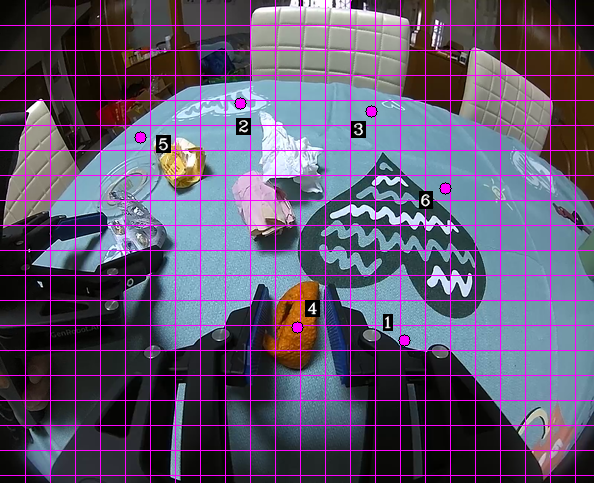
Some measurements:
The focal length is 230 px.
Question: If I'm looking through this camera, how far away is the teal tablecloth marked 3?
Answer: 293 millimetres

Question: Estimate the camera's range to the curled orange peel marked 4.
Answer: 96 millimetres

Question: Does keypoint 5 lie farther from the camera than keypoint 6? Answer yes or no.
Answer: yes

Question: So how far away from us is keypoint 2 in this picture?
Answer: 313 millimetres

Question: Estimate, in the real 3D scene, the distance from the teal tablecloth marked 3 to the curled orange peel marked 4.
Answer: 323 millimetres

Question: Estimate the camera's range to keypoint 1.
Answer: 109 millimetres

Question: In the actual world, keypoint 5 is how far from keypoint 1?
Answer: 407 millimetres

